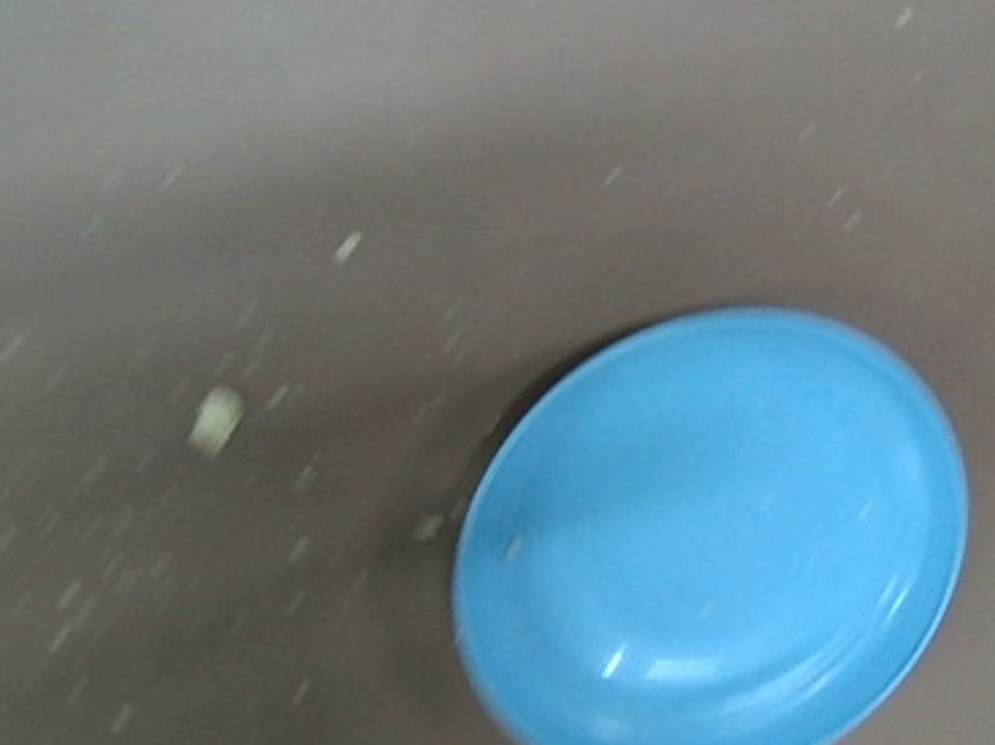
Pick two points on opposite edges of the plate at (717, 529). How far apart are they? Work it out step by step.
True span: about 20.1 cm
Edge pixels: (519, 743), (902, 360)
Span in the image = sqrt((902 - 519)^2 + (743 - 360)^2) = 542 px
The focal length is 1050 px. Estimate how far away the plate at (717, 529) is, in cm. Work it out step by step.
Depth = focal length * true span / span in the image = 1050 * 20.1 / 542 = 38.9 cm
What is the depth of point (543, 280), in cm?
36.7
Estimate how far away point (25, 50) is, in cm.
31.1
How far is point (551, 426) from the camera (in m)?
0.375
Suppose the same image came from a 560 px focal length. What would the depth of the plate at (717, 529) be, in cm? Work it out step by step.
Depth = focal length * true span / span in the image = 560 * 20.1 / 542 = 20.8 cm
